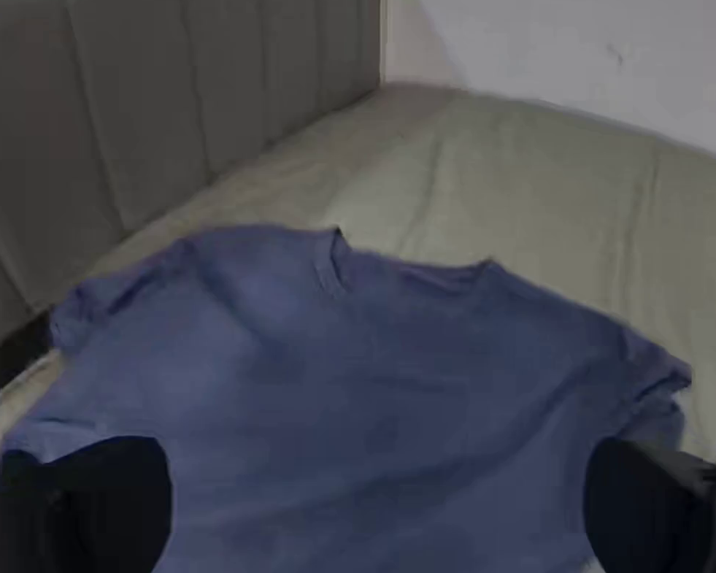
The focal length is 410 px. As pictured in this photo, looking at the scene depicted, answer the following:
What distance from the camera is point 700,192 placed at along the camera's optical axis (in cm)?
56.1

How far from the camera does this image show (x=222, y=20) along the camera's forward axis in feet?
1.587

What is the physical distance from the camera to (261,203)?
1.716 feet

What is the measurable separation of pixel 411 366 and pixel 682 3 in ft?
3.185

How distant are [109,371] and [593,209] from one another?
596 millimetres

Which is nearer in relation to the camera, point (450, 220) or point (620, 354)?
point (620, 354)

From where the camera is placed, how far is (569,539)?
217mm

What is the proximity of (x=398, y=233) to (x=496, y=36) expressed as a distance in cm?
71.2

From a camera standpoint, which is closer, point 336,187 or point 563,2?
point 336,187

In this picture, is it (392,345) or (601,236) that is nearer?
(392,345)

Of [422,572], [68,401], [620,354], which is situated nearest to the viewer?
[422,572]

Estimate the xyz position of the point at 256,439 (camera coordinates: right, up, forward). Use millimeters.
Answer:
(-73, -110, 282)

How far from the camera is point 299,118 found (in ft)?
2.392

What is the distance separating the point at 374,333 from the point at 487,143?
18.40 inches

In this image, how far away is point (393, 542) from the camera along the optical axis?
0.227 m

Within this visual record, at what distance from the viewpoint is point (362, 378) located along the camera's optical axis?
0.323 m

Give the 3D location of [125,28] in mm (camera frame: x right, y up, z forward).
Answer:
(-270, 287, 365)

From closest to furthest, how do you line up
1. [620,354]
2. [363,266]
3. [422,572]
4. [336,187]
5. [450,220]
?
[422,572], [620,354], [363,266], [450,220], [336,187]

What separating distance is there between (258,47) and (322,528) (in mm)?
637

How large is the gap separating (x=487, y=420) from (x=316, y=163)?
45.5 centimetres

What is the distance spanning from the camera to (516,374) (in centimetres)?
31.6

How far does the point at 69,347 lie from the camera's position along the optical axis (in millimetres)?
327

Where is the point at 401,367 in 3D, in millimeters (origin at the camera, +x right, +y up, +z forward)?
(35, -66, 330)
